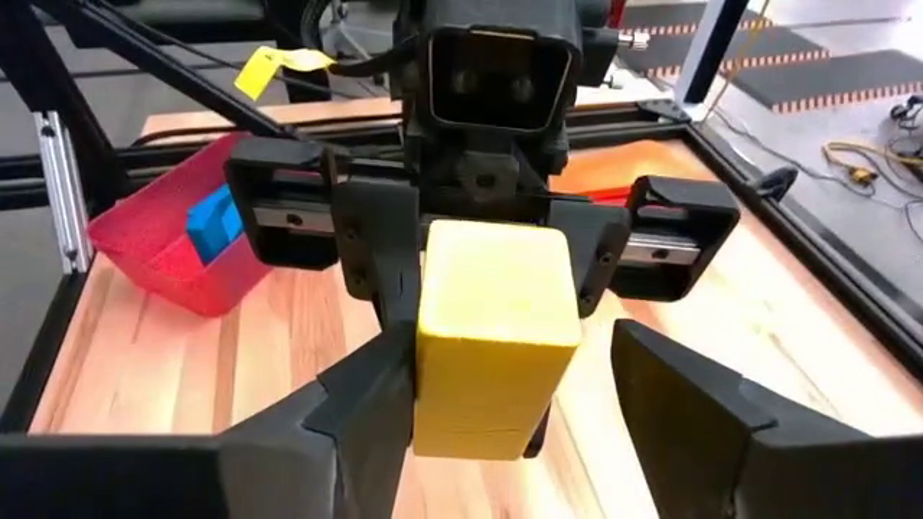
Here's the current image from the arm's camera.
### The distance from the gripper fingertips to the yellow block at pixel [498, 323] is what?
Roughly 2.4 cm

